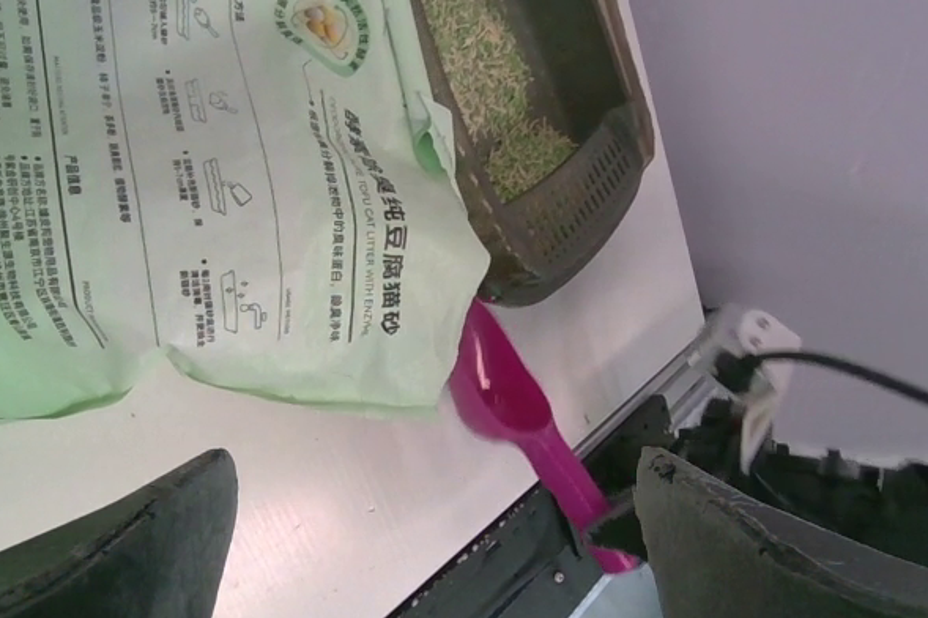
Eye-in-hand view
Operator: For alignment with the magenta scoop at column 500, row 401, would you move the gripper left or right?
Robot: right
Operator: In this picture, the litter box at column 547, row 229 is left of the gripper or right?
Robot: right
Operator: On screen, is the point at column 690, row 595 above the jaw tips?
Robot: no
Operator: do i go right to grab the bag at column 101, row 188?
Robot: no
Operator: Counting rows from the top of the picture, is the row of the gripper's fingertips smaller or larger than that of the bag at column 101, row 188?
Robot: larger
